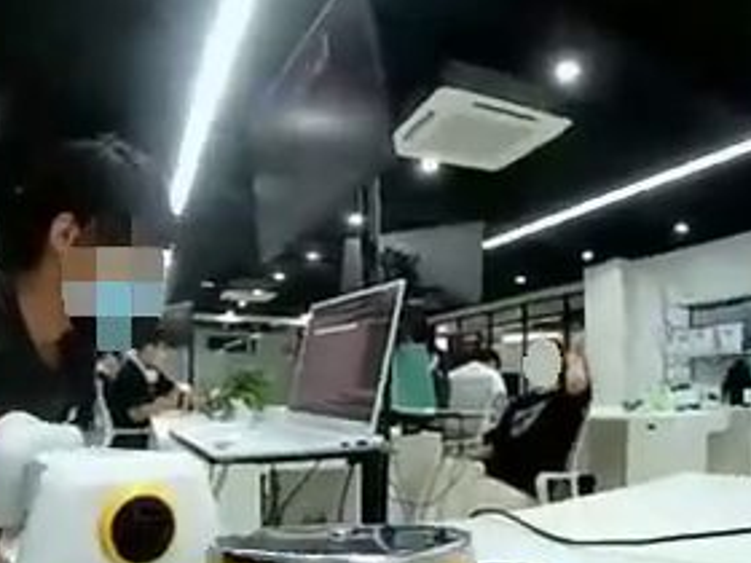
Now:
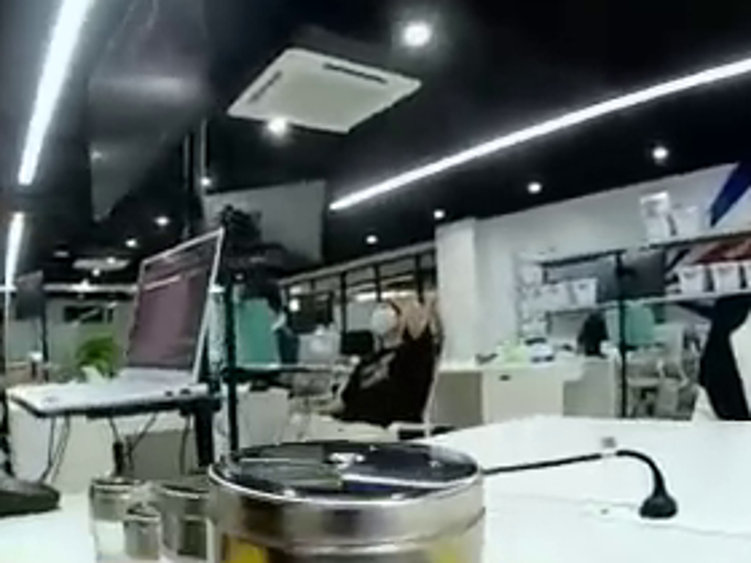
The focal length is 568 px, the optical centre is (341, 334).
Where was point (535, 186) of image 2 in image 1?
[682, 227]
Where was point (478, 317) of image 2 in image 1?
[625, 362]
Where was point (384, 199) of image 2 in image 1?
[537, 240]
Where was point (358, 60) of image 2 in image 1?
[507, 98]
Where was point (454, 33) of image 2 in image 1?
[600, 71]
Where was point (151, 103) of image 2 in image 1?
[317, 143]
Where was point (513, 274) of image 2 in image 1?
[661, 318]
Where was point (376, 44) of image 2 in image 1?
[525, 82]
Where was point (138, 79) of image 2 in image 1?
[304, 119]
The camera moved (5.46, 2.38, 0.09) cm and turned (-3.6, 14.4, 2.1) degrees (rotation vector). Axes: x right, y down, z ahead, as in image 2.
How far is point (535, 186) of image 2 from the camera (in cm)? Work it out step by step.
Same point in image 1: (682, 227)
Lens distortion: too large to triangulate
Estimated depth ≈ 558.9 cm
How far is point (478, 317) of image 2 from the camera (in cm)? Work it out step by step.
Same point in image 1: (625, 362)
Lens distortion: too large to triangulate
Estimated depth ≈ 589.8 cm
